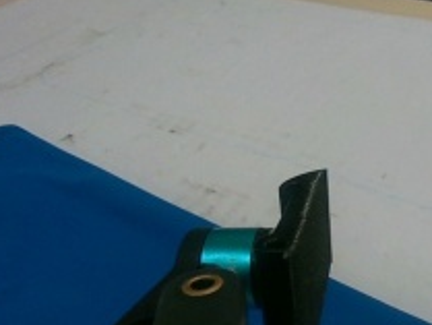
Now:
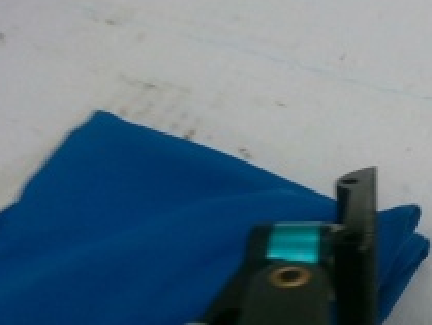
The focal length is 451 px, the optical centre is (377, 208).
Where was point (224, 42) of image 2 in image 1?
[277, 156]
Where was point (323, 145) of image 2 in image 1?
[372, 253]
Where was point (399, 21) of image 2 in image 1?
[431, 148]
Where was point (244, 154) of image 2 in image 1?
hidden
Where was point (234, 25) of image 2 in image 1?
[286, 142]
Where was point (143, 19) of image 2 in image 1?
[203, 131]
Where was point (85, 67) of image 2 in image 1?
[150, 170]
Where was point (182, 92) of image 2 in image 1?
[242, 198]
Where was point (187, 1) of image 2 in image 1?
[242, 117]
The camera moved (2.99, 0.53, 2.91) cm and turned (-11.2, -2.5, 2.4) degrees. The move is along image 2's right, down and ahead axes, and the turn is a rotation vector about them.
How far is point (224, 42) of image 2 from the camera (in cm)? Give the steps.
Same point in image 1: (277, 156)
Lens distortion: small
With the camera's turn undone = (277, 156) rotated by (11.2, 2.5, -2.4) degrees = (290, 68)
Parallax in x = 290 - 224 = 66 px
Pixels from centre = 290 - 377 = -87 px
Depth = (focal length * move right - pixels from centre * move ahead) / parallax = (451 * 2.99 - (-87) * 2.91) / 66 = (1348.49 - (-253.17)) / 66 = 1601.66 / 66 = 24.3 cm
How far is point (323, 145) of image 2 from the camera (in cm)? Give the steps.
Same point in image 1: (372, 253)
Lens distortion: small
With the camera's turn undone = (372, 253) rotated by (11.2, 2.5, -2.4) degrees = (392, 164)
Parallax in x = 392 - 323 = 69 px
Pixels from centre = 392 - 377 = 15 px
Depth = (focal length * move right - pixels from centre * move ahead) / parallax = (451 * 2.99 - 15 * 2.91) / 69 = (1348.49 - 43.65) / 69 = 1304.84 / 69 = 18.9 cm
